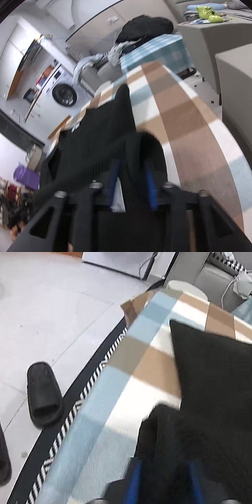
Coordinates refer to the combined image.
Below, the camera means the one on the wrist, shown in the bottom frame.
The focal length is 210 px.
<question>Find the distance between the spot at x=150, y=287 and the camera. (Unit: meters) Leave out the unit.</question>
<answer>1.865</answer>
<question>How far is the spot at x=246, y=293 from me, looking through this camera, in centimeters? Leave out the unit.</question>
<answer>129.5</answer>
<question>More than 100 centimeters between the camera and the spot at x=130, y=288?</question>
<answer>yes</answer>
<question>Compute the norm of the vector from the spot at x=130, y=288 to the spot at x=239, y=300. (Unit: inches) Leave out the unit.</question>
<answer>36.7</answer>
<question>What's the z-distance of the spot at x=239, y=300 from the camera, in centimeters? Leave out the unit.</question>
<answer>138.2</answer>
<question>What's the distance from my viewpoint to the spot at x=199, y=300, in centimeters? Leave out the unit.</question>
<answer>46.5</answer>
